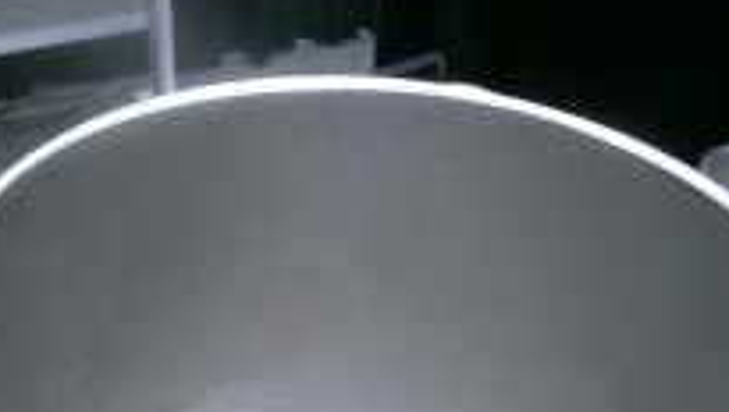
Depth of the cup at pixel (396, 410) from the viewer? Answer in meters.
The estimated depth of the cup at pixel (396, 410) from the camera is 0.119 m.

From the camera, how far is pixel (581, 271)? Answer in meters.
Pixel (581, 271) is at a depth of 0.094 m.

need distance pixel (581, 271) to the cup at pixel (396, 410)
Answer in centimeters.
Measured in 3D, the distance from pixel (581, 271) to the cup at pixel (396, 410) is 4.0 cm.

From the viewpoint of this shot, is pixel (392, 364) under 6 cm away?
nope

